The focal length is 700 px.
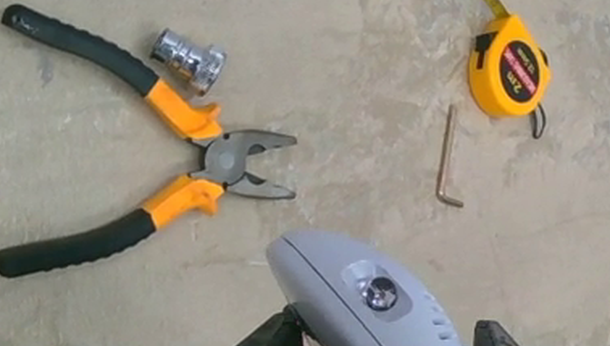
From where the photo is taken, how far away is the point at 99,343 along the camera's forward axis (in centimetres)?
31.2

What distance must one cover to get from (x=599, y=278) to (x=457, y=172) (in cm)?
18.4

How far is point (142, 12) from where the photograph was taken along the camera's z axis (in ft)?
1.074

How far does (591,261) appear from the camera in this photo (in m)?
0.515

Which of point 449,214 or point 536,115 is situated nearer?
point 449,214

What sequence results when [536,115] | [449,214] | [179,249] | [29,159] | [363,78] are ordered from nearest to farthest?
[29,159] → [179,249] → [363,78] → [449,214] → [536,115]

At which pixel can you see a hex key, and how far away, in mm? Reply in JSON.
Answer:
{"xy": [446, 157], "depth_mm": 426}

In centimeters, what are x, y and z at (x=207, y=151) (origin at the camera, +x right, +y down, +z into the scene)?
(-4.3, -0.9, 32.9)

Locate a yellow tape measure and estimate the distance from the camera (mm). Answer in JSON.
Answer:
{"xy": [509, 67], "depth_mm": 434}

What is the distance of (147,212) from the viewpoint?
0.310 m

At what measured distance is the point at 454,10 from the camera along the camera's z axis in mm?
436

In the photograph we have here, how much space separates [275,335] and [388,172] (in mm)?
281

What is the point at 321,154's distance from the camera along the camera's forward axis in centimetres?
37.7

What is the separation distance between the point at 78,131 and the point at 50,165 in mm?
18

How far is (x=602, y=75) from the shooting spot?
52.7 cm

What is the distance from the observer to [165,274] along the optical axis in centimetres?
32.8

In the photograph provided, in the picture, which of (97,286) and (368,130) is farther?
(368,130)

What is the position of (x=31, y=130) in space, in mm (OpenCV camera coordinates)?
(-107, -16, 301)

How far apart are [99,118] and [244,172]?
0.067m
